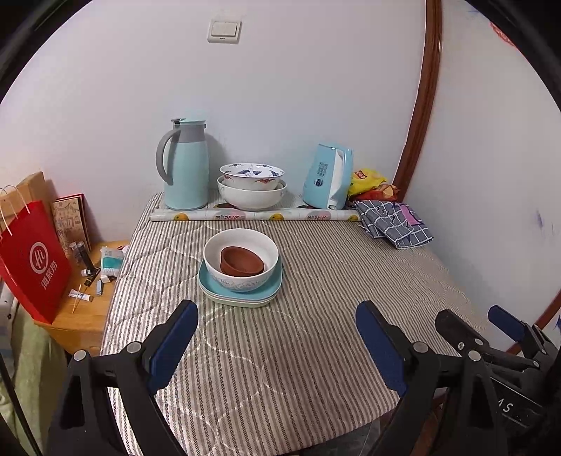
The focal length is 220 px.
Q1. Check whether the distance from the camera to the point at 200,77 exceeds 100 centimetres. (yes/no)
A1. no

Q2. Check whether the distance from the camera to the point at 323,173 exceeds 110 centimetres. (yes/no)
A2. no

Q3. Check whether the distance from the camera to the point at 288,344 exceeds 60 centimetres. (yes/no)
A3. no

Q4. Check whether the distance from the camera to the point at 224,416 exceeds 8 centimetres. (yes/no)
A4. yes

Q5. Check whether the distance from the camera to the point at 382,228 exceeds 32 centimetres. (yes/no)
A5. yes

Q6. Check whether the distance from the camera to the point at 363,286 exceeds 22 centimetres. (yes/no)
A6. yes

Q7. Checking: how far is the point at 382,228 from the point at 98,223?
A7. ~95.1 centimetres

